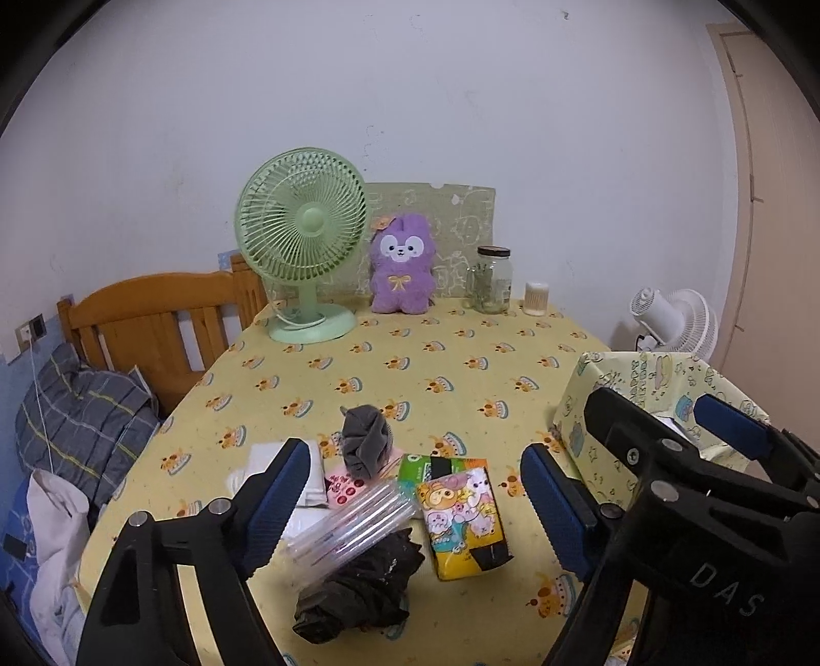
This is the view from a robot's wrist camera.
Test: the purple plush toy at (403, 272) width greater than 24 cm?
no
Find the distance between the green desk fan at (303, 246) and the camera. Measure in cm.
about 41.4 cm
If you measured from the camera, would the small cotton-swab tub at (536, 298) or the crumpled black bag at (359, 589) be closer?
the crumpled black bag
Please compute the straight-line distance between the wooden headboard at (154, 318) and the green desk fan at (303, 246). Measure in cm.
about 63.1 cm
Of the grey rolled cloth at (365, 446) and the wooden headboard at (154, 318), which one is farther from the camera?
the wooden headboard
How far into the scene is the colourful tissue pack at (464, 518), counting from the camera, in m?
about 0.188 m
